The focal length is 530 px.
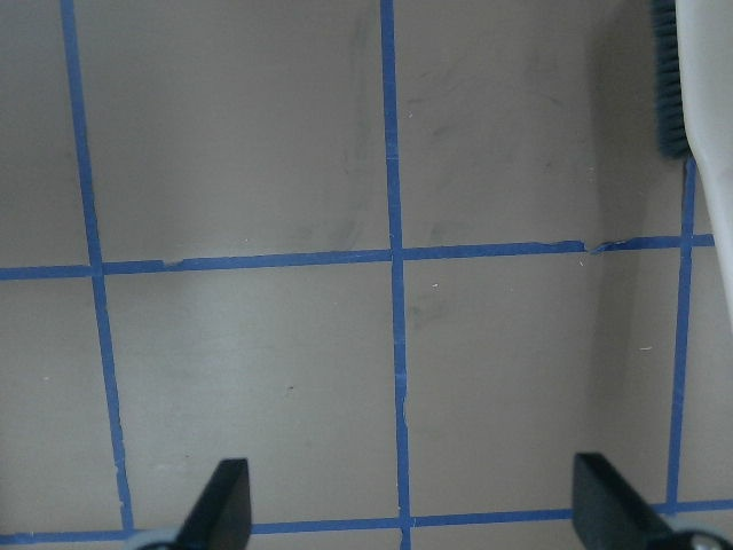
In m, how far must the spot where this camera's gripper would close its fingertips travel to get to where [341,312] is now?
0.29

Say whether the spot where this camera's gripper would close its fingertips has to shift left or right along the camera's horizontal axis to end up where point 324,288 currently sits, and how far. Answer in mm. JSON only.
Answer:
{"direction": "left", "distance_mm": 51}

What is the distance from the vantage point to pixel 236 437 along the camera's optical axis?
0.46 meters

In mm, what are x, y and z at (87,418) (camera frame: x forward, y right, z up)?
(454, -246, -127)

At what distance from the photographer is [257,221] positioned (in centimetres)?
42.8

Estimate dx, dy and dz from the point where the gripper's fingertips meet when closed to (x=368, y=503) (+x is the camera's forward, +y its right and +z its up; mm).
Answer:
(310, -15, -146)

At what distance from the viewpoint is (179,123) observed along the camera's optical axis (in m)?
0.41

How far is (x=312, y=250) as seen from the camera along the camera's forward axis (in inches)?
17.05

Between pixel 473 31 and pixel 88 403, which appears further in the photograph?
pixel 88 403

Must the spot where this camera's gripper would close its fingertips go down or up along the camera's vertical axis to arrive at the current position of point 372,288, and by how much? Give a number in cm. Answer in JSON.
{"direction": "up", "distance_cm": 4.6}

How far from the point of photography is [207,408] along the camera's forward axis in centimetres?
45.4

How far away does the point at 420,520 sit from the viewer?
474mm

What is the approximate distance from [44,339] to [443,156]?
364mm

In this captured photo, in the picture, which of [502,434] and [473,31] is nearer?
[473,31]

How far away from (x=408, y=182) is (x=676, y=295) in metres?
0.24

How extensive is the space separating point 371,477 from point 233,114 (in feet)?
1.07

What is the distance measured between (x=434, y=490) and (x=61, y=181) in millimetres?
406

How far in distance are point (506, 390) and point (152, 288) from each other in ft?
1.02

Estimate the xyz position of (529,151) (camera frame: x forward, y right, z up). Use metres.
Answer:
(0.423, 0.125, 0.096)

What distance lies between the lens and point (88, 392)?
0.45m

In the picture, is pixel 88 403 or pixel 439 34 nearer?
pixel 439 34

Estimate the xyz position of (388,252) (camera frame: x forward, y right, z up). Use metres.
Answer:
(0.434, 0.013, 0.015)

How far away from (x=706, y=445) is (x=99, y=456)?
53.3 cm

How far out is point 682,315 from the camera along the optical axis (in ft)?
1.46

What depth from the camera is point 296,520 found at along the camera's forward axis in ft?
1.55
